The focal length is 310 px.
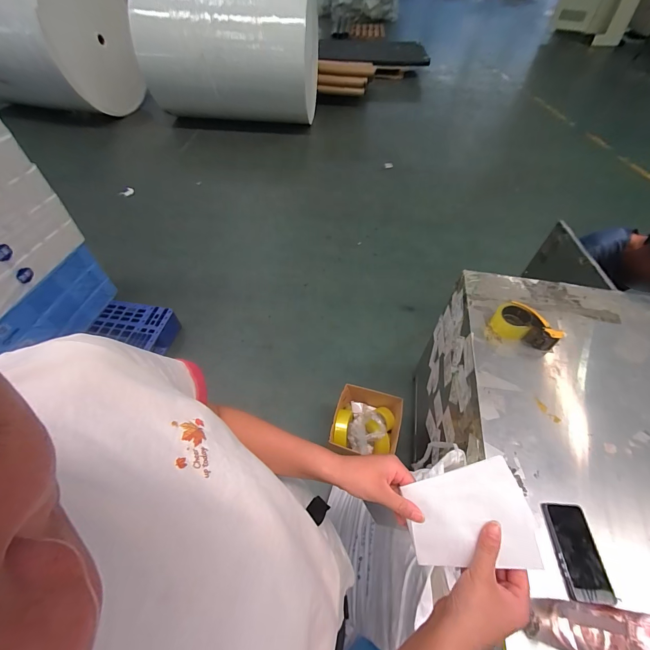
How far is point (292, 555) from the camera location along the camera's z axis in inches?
10.85

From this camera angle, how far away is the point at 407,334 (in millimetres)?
2025

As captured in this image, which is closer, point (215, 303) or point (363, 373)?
point (363, 373)

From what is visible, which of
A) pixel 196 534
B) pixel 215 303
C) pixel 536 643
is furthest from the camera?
pixel 215 303

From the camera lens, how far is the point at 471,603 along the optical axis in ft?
1.016

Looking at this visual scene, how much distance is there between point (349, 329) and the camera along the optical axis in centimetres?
215.4

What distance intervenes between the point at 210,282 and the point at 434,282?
5.505 ft

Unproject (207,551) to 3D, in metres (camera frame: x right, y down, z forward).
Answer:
(-0.084, 0.163, 0.224)

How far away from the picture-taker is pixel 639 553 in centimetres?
63.4

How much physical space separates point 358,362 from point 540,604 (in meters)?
1.384

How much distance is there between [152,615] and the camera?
0.581 ft

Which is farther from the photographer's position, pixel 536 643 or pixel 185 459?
pixel 536 643

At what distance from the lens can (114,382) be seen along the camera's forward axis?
246mm

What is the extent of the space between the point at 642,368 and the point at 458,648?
1051mm

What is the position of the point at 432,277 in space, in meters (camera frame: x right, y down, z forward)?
(0.782, -0.345, 2.271)

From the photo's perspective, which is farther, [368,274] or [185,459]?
[368,274]

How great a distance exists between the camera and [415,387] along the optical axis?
172.4 centimetres

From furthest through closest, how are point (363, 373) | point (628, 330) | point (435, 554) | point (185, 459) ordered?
point (363, 373)
point (628, 330)
point (435, 554)
point (185, 459)

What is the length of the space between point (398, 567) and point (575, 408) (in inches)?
24.31

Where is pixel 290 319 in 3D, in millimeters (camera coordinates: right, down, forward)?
(-243, -39, 2182)

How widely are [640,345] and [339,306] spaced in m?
1.600

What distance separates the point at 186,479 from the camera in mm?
245

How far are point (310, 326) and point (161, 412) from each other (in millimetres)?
1892
